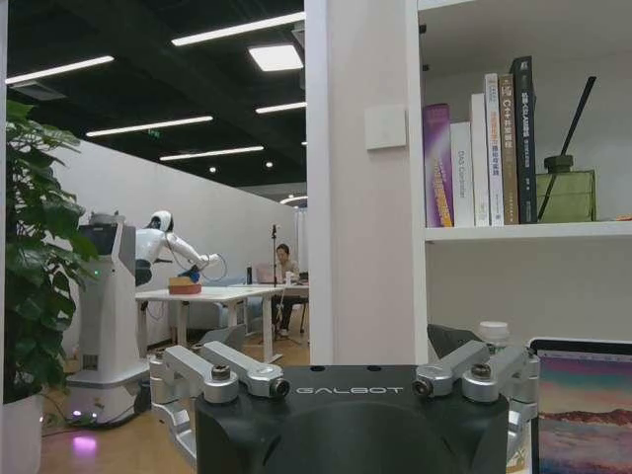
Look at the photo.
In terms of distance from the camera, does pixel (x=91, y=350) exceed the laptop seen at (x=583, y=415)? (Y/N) Y.
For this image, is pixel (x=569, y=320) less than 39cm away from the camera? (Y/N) N.
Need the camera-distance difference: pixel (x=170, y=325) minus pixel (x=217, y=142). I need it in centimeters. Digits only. -279
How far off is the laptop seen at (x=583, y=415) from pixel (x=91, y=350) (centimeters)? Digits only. 267
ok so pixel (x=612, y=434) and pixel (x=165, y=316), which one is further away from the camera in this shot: pixel (x=165, y=316)
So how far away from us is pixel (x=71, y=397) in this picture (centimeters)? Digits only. 236
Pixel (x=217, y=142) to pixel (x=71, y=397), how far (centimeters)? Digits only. 566
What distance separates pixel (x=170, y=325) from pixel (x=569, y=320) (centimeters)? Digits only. 442
